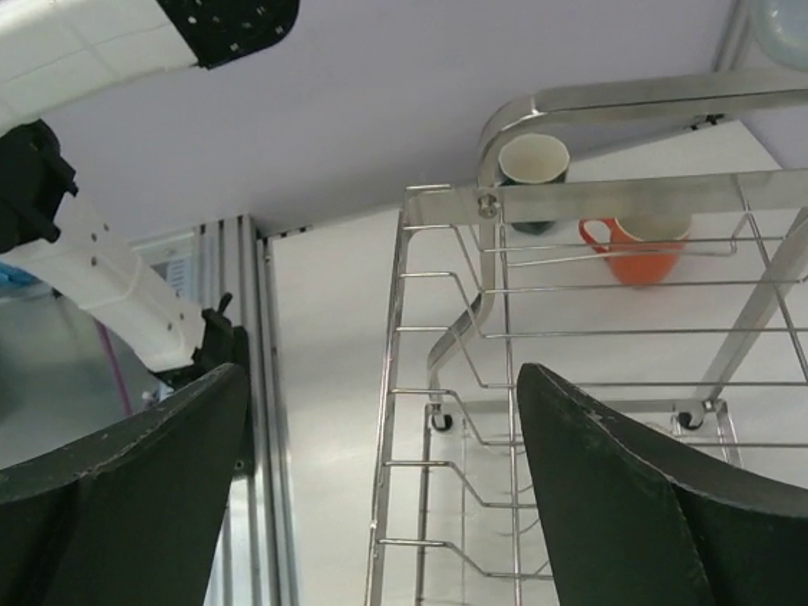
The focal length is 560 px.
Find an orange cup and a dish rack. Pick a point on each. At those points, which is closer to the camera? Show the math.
Orange cup: pixel (642, 252), depth: about 60.3 cm
Dish rack: pixel (725, 356), depth: about 46.5 cm
Compare the depths: 46.5 < 60.3
Answer: dish rack
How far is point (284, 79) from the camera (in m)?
0.698
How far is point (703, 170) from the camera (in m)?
0.766
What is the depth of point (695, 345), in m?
0.626
